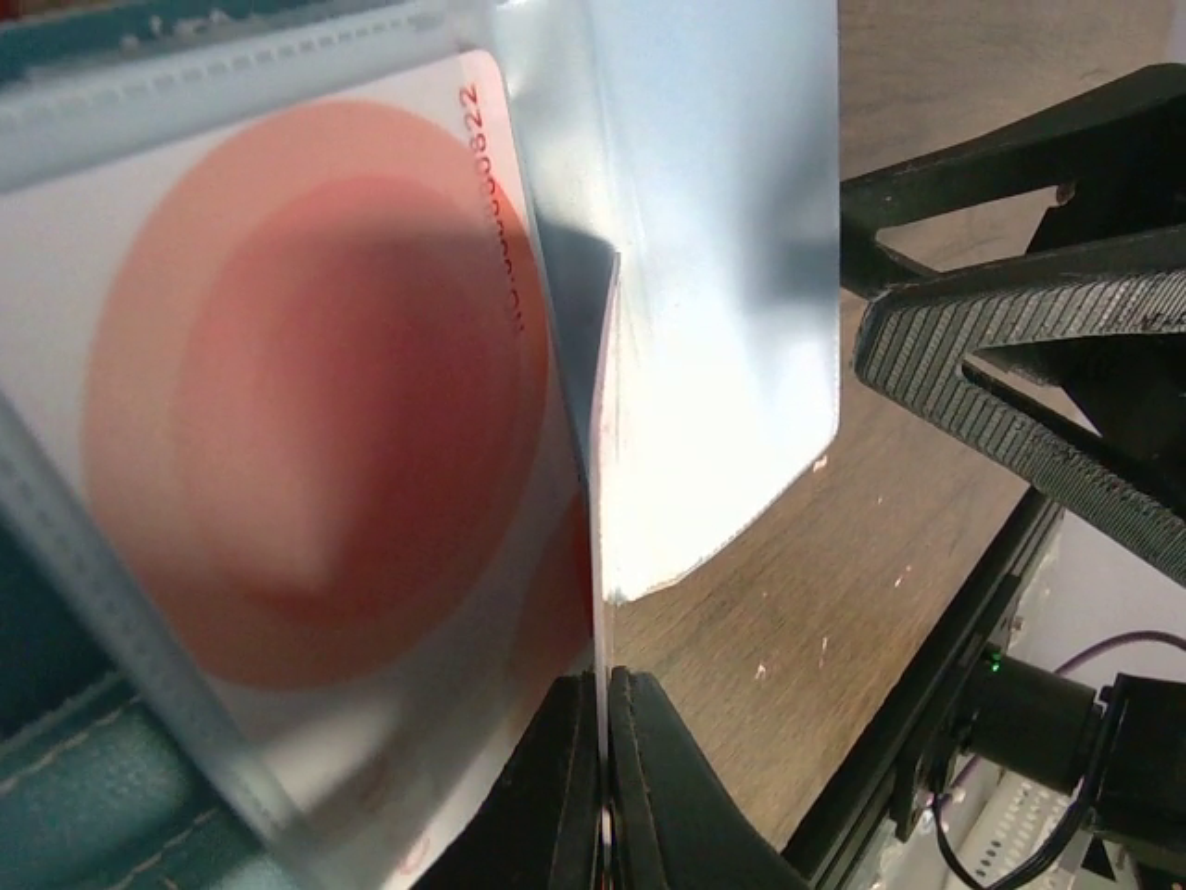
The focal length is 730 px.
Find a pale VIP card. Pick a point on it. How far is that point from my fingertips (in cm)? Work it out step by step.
Where the fingertips would meet: at (605, 715), depth: about 9.5 cm
Pale VIP card: at (347, 421), depth: about 7.5 cm
Ahead = object depth - fingertip depth = 7.5 - 9.5 = -2.0 cm
Right of the fingertips: about -2.7 cm
Down from the fingertips: about -3.8 cm
Distance = sqrt(ahead^2 + right^2 + down^2) = sqrt((-2.0)^2 + (-2.7)^2 + (-3.8)^2) = 5.1 cm
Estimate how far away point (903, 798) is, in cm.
37.2
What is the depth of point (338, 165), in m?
0.067
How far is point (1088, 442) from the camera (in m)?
0.120
